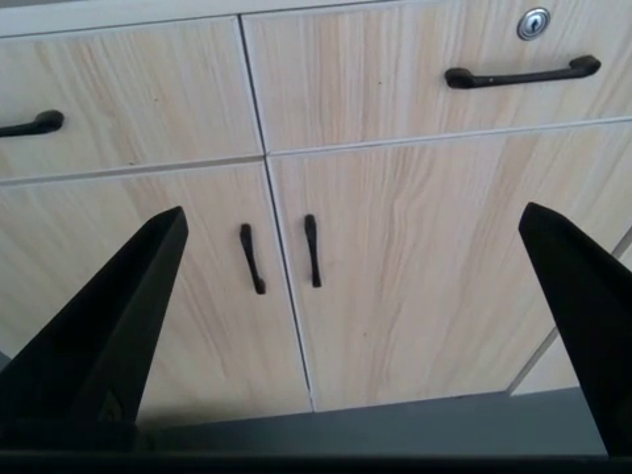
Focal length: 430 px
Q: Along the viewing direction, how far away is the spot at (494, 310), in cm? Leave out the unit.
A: 74.1
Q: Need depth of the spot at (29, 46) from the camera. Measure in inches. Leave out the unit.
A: 12.5
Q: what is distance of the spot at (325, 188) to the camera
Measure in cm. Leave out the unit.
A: 46.9
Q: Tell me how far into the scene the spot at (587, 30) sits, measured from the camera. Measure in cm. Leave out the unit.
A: 35.8
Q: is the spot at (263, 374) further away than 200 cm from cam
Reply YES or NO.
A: NO
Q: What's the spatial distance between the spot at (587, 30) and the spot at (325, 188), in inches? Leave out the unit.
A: 10.9
